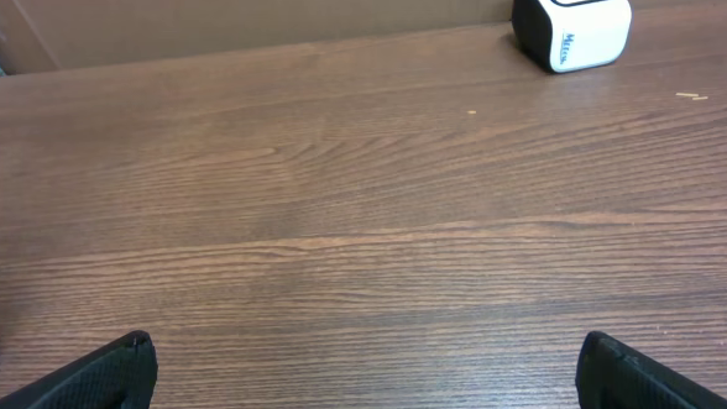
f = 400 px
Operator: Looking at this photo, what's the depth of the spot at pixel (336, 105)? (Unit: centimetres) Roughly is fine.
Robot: The estimated depth of the spot at pixel (336, 105) from the camera is 44cm.
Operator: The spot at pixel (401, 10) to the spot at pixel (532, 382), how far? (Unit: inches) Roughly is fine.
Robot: The Euclidean distance from the spot at pixel (401, 10) to the spot at pixel (532, 382) measures 20in.
